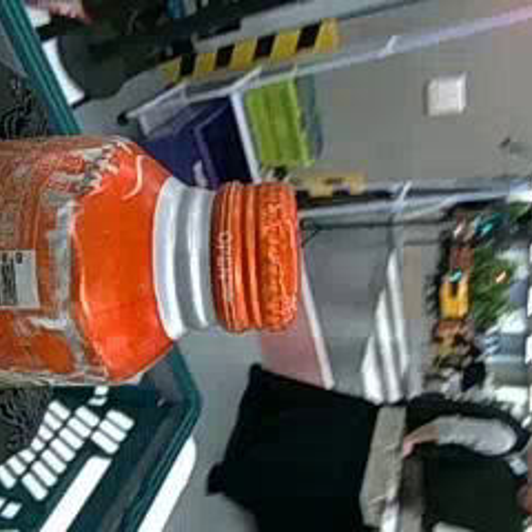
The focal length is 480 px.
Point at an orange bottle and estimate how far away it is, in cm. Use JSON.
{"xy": [34, 260], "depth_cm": 11.8}
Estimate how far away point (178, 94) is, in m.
2.15
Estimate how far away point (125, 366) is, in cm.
13.1
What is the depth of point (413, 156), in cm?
199.5
